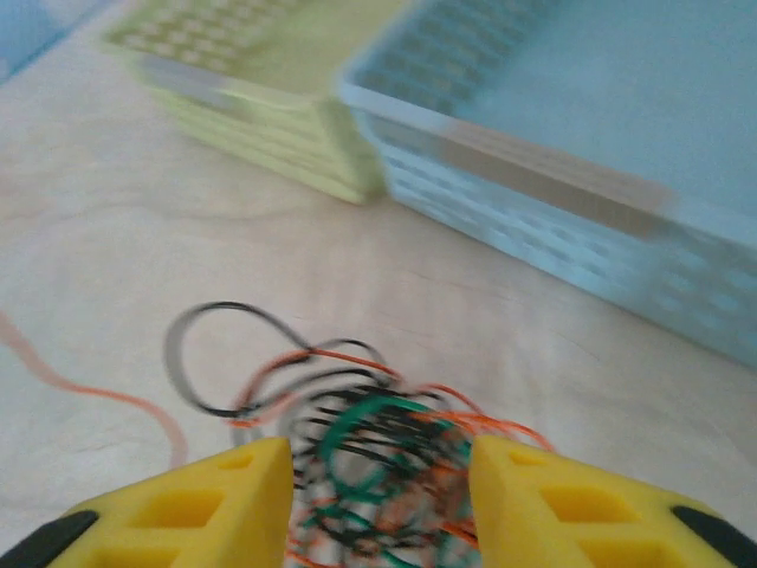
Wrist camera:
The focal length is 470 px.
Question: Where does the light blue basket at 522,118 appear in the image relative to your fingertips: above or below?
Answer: Above

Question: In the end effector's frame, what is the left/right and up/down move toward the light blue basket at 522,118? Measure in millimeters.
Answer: right by 87, up by 40

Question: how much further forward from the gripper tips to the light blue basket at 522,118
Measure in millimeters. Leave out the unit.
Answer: 226

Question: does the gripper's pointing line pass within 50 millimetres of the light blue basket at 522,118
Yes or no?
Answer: No

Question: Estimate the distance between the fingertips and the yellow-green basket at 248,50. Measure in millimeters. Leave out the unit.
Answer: 387

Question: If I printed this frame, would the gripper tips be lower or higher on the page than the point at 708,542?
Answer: Higher

